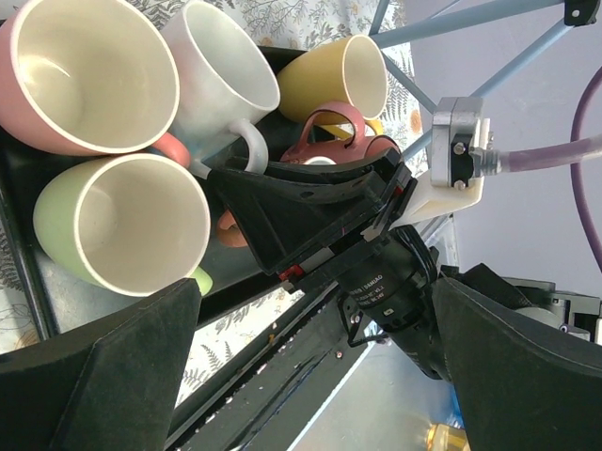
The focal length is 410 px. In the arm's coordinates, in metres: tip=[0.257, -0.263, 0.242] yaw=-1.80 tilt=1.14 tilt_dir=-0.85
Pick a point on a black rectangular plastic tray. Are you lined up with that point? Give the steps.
Black rectangular plastic tray: pixel (69, 303)
Spot straight below the gripper: (71, 245)
Gap right in the picture ≈ -0.003 m
Gap up in the picture ≈ -0.041 m
Picture right, in the arm's axes = (cos(yaw), sin(yaw)) = (cos(-1.80), sin(-1.80)) = (-0.227, -0.974)
Picture up, in the arm's axes = (-sin(yaw), cos(yaw)) = (0.974, -0.227)
Move = gap right × picture right + gap up × picture up = -0.003 × (-0.227, -0.974) + (-0.041) × (0.974, -0.227) = (-0.039, 0.012) m
New position = tip + move = (0.257, -0.263) + (-0.039, 0.012) = (0.218, -0.251) m
Length of the move = √((-0.039)² + 0.012²) = 0.041 m
Lined up (within 0.02 m)? 0.041 ≥ 0.02, so no
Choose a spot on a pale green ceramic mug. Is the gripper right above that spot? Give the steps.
Pale green ceramic mug: pixel (121, 209)
Spot straight below the gripper: (71, 245)
Gap right in the picture ≈ 0.024 m
Gap up in the picture ≈ 0.027 m
Picture right, in the arm's axes = (cos(yaw), sin(yaw)) = (cos(-1.80), sin(-1.80)) = (-0.227, -0.974)
Picture up, in the arm's axes = (-sin(yaw), cos(yaw)) = (0.974, -0.227)
Move = gap right × picture right + gap up × picture up = 0.024 × (-0.227, -0.974) + 0.027 × (0.974, -0.227) = (0.021, -0.030) m
New position = tip + move = (0.257, -0.263) + (0.021, -0.030) = (0.278, -0.293) m
Length of the move = √(0.021² + (-0.030)²) = 0.037 m
Lined up (within 0.02 m)? 0.037 ≥ 0.02, so no
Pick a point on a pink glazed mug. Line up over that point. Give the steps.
Pink glazed mug: pixel (80, 74)
Spot straight below the gripper: (71, 245)
Gap right in the picture ≈ 0.002 m
Gap up in the picture ≈ 0.120 m
Picture right, in the arm's axes = (cos(yaw), sin(yaw)) = (cos(-1.80), sin(-1.80)) = (-0.227, -0.974)
Picture up, in the arm's axes = (-sin(yaw), cos(yaw)) = (0.974, -0.227)
Move = gap right × picture right + gap up × picture up = 0.002 × (-0.227, -0.974) + 0.120 × (0.974, -0.227) = (0.116, -0.029) m
New position = tip + move = (0.257, -0.263) + (0.116, -0.029) = (0.373, -0.292) m
Length of the move = √(0.116² + (-0.029)²) = 0.120 m
Lined up to begin with (within 0.02 m)? 0.120 ≥ 0.02, so no
